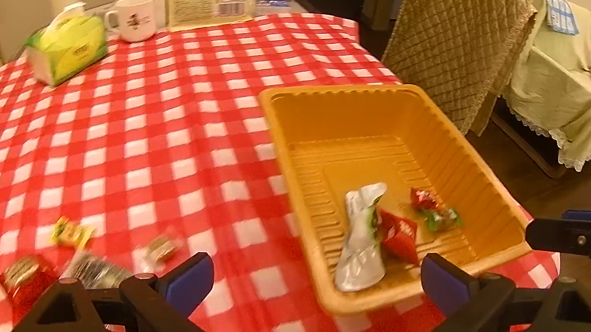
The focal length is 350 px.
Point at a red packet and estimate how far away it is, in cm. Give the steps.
Position in the image: (398, 231)
Edges: (382, 237), (416, 235)
Apparent span = √((416 − 382)² + (237 − 235)²) = 34 px
Physical span ≈ 3.3 cm
Depth = focal length × physical span / apparent span = 350 × 3.3 / 34 = 34.0 cm
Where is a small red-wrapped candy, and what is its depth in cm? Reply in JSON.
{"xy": [30, 276], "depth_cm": 22.0}
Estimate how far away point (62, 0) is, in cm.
49.7
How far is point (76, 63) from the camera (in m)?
0.489
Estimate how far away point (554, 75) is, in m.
1.538
